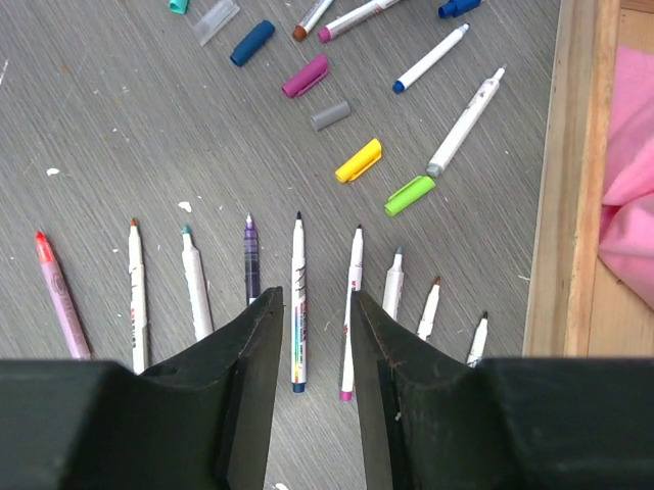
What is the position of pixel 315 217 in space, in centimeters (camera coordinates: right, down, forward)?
(-0.5, -2.5, 31.3)

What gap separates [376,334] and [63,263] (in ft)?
0.965

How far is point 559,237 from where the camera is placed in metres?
0.286

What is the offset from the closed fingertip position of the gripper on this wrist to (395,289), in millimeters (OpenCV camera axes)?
(58, 12, 154)

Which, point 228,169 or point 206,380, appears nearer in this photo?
point 206,380

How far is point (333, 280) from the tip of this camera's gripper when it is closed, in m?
0.161

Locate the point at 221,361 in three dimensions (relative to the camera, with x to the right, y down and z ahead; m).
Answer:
(-0.020, 0.023, 0.080)

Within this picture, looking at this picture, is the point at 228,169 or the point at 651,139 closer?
the point at 651,139

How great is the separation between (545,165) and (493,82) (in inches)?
3.12

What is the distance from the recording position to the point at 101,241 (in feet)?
1.003

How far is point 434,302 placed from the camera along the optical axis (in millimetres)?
306

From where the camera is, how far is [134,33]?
319mm

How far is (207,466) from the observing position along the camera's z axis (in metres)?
0.061

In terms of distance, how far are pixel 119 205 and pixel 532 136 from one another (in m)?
0.335

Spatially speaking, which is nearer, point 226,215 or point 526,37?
point 226,215

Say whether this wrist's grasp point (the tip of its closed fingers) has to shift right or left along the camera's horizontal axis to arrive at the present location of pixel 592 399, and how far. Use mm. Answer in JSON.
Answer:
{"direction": "right", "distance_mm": 24}

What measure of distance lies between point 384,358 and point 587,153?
270 mm

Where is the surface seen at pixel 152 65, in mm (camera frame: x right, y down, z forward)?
(-135, -147, 317)

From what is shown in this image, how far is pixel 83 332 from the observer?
0.984 ft

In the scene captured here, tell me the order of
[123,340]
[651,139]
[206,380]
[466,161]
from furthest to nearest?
[466,161], [123,340], [651,139], [206,380]

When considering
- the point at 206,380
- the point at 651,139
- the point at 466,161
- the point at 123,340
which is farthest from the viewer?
the point at 466,161

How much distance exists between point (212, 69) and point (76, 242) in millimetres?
171

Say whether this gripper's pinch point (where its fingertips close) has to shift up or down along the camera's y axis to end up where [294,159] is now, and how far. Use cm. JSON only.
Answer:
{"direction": "up", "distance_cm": 8.9}

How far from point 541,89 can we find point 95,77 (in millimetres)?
361

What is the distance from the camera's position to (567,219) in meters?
0.280

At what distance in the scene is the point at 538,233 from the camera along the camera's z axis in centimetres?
31.7

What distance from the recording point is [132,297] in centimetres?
29.6
